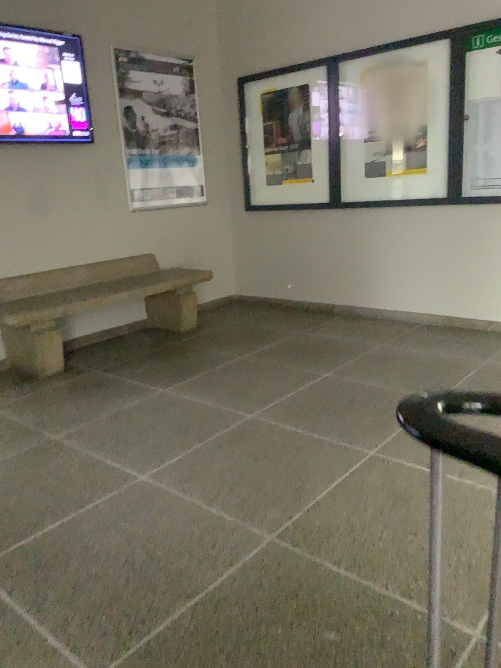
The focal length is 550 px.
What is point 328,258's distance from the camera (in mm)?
4680

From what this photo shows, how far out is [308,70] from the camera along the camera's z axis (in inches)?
173

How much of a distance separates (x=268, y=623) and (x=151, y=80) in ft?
13.7

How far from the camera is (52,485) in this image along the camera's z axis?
7.45ft

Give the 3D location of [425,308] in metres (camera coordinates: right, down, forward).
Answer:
(1.33, -0.14, 4.20)

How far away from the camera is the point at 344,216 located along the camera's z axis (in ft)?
14.7

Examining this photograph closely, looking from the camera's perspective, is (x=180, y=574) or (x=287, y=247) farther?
(x=287, y=247)

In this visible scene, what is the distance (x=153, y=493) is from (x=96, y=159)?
291 centimetres

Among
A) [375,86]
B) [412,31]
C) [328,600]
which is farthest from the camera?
[375,86]

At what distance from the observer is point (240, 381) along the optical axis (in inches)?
131

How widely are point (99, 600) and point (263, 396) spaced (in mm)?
1607

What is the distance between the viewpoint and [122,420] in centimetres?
289

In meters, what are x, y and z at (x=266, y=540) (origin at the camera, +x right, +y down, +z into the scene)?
(0.06, 0.71, 1.84)

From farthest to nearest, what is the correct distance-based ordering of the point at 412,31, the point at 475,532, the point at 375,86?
the point at 375,86
the point at 412,31
the point at 475,532

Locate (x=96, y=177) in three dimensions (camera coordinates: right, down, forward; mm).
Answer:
(-1165, -1137, 4230)

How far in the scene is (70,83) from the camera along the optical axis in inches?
155

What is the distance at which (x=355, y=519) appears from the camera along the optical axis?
191cm

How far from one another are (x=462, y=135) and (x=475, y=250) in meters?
0.78

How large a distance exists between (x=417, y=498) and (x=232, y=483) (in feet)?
2.32

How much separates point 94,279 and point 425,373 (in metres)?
2.47

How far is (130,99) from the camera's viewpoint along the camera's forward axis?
172 inches

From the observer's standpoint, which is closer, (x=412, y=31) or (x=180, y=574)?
(x=180, y=574)

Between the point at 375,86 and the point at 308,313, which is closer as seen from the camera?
the point at 375,86
